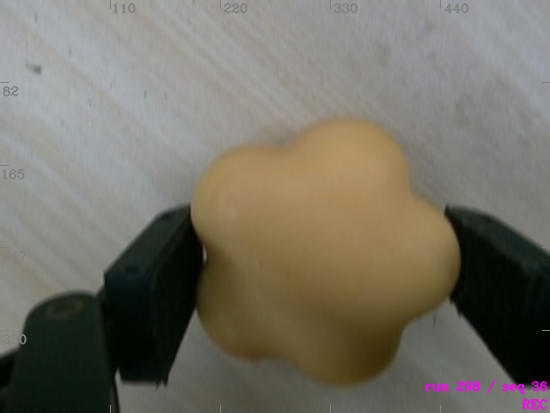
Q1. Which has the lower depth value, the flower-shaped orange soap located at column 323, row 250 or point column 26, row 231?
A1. the flower-shaped orange soap located at column 323, row 250

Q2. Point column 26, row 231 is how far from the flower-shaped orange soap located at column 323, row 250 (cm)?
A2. around 9.9 cm

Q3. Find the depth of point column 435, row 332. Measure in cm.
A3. around 12.0 cm

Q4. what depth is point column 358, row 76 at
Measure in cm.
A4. around 10.7 cm

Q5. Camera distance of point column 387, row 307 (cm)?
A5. around 7.4 cm

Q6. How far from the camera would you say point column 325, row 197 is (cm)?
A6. around 7.4 cm

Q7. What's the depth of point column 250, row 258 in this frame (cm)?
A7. around 7.6 cm

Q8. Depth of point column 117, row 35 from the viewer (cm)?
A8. around 10.8 cm

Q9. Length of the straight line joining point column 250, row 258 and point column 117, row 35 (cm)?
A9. around 7.9 cm

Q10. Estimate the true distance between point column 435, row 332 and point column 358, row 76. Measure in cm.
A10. around 8.5 cm

